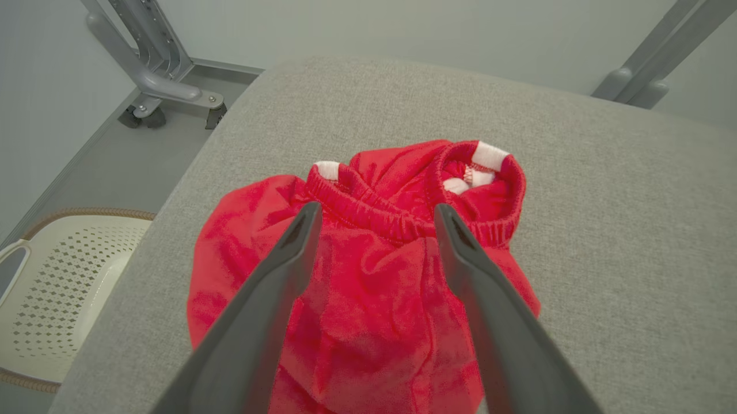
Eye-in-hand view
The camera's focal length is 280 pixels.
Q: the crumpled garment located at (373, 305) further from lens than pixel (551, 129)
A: no
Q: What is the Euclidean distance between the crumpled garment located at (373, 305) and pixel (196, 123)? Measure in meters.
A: Roughly 0.810 meters in a straight line.
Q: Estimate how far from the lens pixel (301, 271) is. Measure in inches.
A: I'd say 3.3 inches.
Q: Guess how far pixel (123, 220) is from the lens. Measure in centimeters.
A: Roughly 47.3 centimeters from the viewpoint.
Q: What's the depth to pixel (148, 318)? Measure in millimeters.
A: 171 millimeters or so.
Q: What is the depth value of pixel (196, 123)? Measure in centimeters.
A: Close to 73.7 centimeters.
